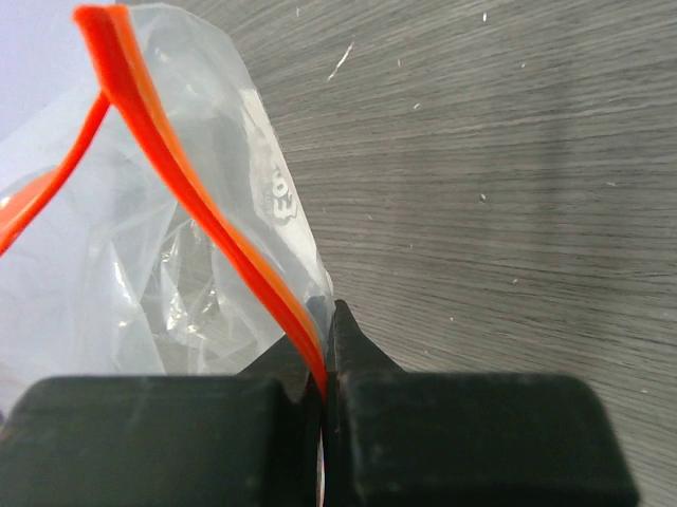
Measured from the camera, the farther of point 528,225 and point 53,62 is point 53,62.
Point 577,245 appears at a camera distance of 14.0 centimeters.
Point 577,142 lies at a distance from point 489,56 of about 5.0 centimeters.
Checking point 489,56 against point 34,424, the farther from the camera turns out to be point 489,56.
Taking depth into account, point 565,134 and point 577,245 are 3.8 centimeters apart.
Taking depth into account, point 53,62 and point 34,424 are 65.1 centimeters apart.
